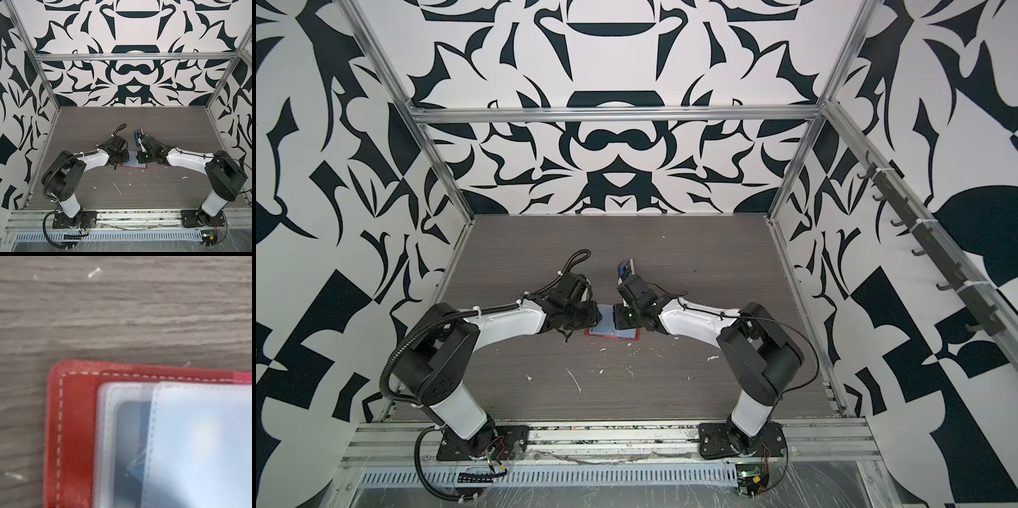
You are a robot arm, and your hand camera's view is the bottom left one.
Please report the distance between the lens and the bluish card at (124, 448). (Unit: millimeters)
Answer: 101
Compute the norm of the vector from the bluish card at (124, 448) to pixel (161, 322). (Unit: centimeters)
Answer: 3.8
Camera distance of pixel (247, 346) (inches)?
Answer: 4.6
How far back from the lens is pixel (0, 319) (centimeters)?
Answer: 9.3
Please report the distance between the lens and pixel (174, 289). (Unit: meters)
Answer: 0.107
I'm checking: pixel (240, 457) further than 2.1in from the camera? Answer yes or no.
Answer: yes
